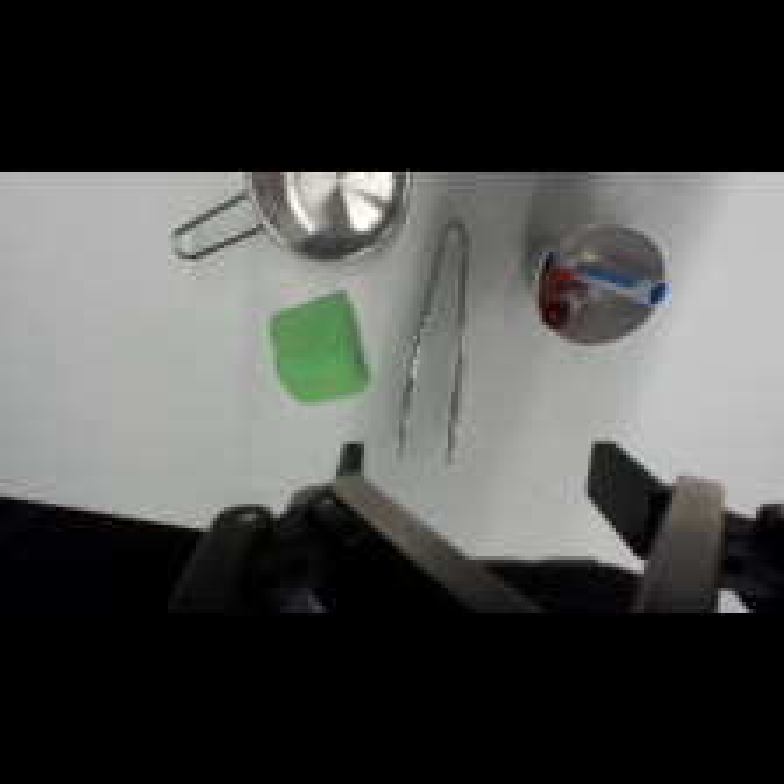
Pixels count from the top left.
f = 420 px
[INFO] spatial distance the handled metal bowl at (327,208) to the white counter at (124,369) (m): 0.291
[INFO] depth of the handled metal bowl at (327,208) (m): 0.395
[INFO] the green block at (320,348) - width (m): 0.082
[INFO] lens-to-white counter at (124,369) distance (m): 0.474
